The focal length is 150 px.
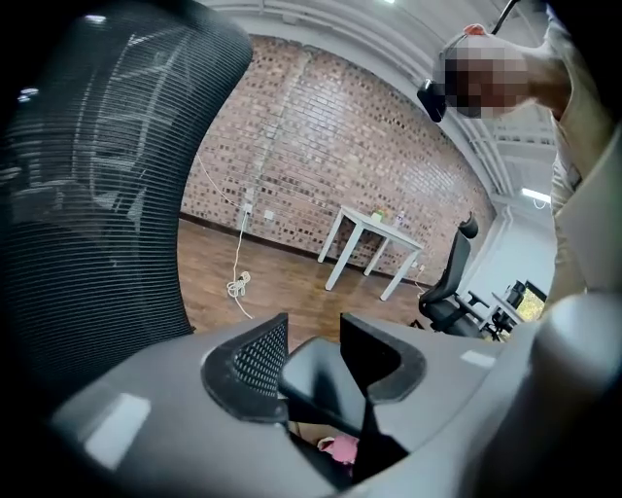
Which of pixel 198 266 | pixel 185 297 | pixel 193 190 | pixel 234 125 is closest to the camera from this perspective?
pixel 185 297

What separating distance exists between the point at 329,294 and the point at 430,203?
6.281ft

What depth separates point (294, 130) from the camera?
1237mm

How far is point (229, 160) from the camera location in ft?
4.14

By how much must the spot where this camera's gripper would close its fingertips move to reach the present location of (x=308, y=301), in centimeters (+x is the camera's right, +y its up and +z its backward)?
(-4.1, -40.9, -104.2)

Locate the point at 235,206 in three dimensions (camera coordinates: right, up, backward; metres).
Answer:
(-0.841, 0.415, -1.469)

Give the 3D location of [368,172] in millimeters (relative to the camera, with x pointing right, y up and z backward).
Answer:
(634, 814, -1500)

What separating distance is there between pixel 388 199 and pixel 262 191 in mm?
1477

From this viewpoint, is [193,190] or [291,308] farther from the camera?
[193,190]

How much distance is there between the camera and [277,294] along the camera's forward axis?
109.1 centimetres

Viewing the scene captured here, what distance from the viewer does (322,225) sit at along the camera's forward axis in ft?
5.55

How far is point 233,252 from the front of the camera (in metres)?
1.33

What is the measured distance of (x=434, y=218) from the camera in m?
1.86

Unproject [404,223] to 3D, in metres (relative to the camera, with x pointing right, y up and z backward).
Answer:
(1.277, 0.297, -1.827)

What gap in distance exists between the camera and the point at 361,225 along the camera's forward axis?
1123 millimetres

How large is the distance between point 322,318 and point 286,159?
4.918 feet

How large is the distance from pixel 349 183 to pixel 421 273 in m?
2.14

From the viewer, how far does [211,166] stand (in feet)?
4.11

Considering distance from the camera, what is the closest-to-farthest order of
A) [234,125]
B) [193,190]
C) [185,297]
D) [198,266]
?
[185,297]
[198,266]
[234,125]
[193,190]

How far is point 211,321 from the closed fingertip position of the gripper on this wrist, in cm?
90.1

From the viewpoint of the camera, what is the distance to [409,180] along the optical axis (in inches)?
62.23

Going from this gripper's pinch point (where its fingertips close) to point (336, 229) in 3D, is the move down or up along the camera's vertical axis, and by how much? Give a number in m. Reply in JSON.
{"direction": "up", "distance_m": 0.234}

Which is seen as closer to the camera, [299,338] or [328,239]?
[299,338]

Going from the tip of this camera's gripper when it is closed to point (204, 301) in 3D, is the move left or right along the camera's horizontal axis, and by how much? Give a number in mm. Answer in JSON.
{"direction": "left", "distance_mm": 687}

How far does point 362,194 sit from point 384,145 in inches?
24.71

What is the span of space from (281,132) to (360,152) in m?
0.85
